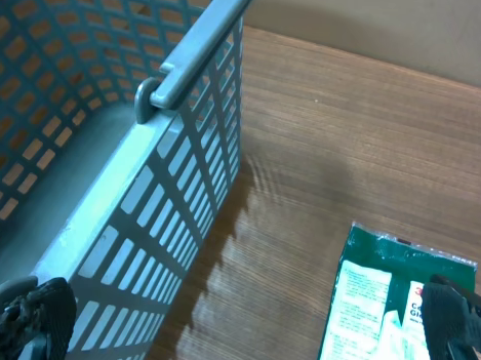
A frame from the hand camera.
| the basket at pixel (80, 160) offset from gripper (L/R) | Left by 8.8 inches |
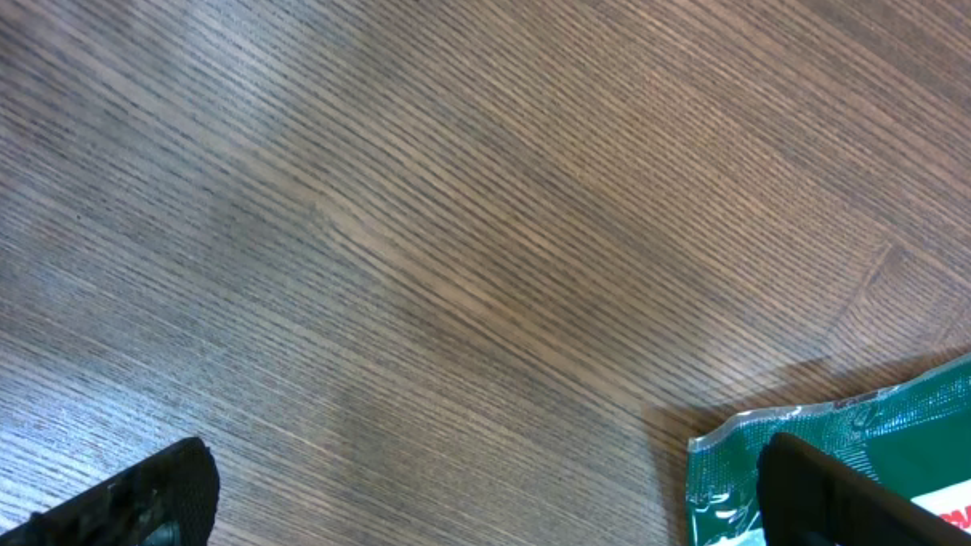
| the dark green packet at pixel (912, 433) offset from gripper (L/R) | Right by 5.7 inches |
